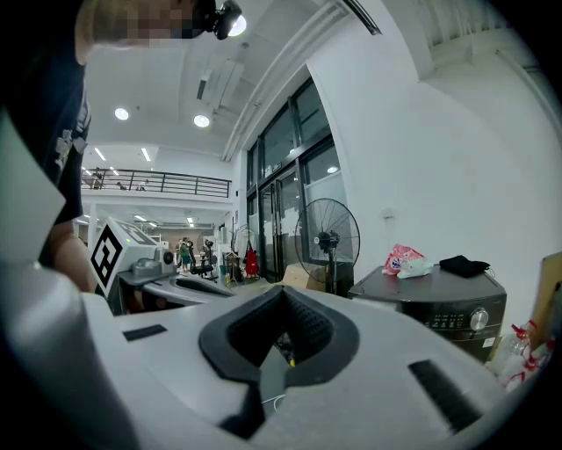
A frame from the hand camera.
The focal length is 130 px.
what depth is the spot at pixel (335, 229) at
A rough figure will do.
About 5 feet
Tell me the distance from the viewpoint to the spot at pixel (356, 159). A rough figure will do.
About 4 feet
Depth to the spot at pixel (231, 257), please. A rough figure will do.
About 11 feet
Am I right that the spot at pixel (396, 264) is closer to the camera than the spot at pixel (357, 136), or not? (yes/no)
Yes
Please report the distance between the lens and the spot at pixel (176, 123). A rough figure will do.
About 11 feet
What is the distance between the camera and the spot at pixel (277, 122)? A rough figure will do.
About 11 feet
In three-dimensional space, how far apart are the spot at pixel (277, 122) and the spot at pixel (356, 159)? A rough figure will do.
About 10 feet
How far from the spot at pixel (335, 229) is the spot at pixel (396, 264)? A rough figure will do.
About 3 feet
